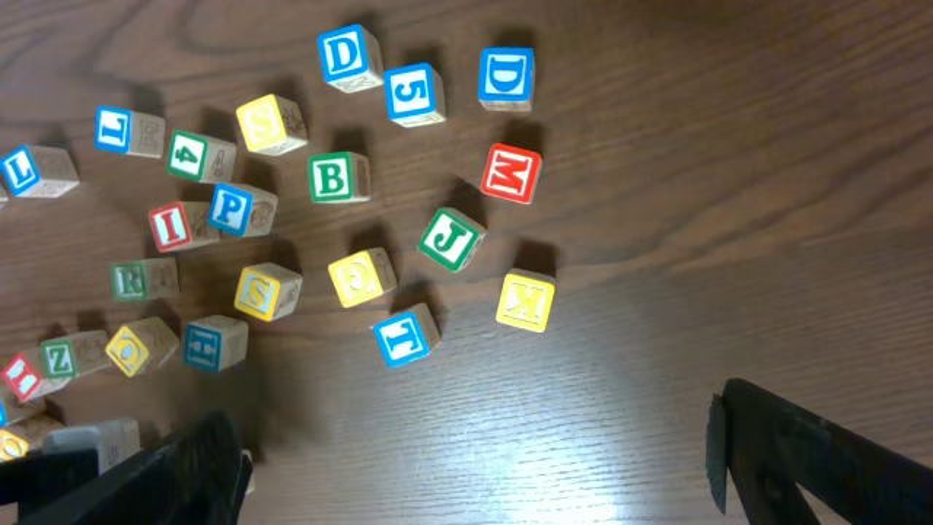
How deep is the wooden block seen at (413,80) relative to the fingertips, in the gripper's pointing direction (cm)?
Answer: 23.0 cm.
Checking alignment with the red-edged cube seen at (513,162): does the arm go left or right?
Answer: Right.
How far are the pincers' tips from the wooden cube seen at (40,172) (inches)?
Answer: 16.5 in.
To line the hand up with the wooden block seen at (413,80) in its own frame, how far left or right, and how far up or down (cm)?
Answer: 3.1 cm to the left, 5.1 cm up.
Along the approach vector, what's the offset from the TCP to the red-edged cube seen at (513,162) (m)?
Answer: 0.203 m.
